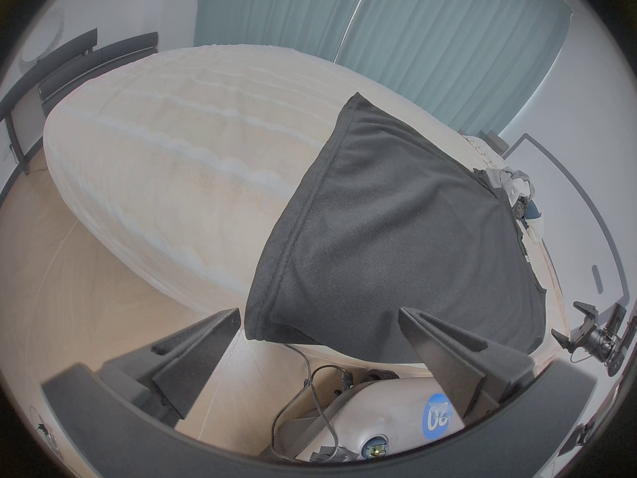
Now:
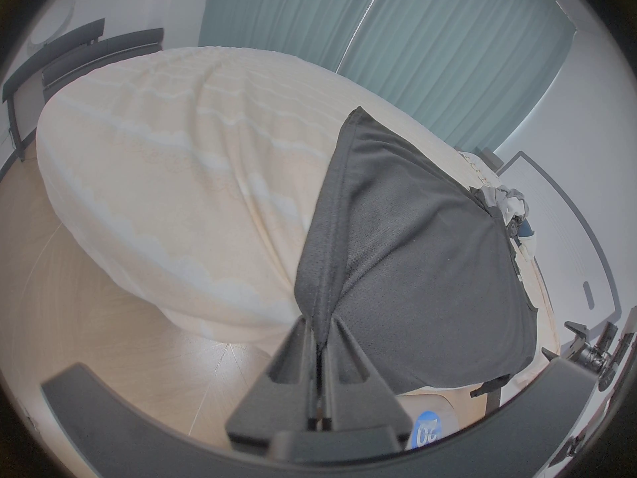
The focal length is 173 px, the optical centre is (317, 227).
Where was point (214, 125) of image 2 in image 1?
[208, 119]
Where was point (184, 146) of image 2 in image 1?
[179, 141]
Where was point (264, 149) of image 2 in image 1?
[258, 138]
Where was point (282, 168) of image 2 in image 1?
[276, 155]
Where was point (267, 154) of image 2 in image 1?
[260, 143]
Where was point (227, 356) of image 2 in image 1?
[238, 349]
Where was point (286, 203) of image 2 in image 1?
[279, 188]
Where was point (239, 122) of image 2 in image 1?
[232, 114]
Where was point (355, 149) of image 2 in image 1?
[352, 131]
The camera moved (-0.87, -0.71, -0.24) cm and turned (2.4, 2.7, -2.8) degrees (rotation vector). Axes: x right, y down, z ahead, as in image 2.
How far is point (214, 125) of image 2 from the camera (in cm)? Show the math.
Same point in image 1: (208, 119)
Lens distortion: too large to triangulate
Depth by eye ≈ 13.7 cm
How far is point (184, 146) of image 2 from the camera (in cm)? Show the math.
Same point in image 1: (179, 141)
Lens distortion: too large to triangulate
Depth by eye ≈ 11.0 cm
